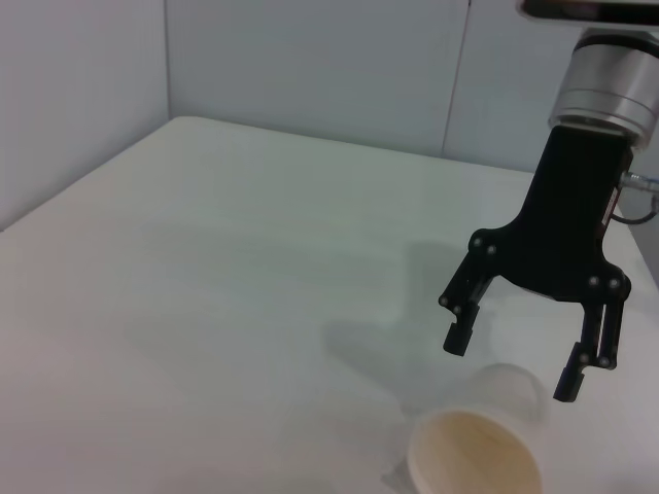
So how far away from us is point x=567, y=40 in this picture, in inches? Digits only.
29.2

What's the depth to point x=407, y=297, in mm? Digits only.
540

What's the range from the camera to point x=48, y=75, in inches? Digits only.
24.4

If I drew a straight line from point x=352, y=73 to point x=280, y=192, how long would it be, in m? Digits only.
0.218

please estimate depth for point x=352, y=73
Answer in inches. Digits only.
32.1

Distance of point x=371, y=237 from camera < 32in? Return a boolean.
True

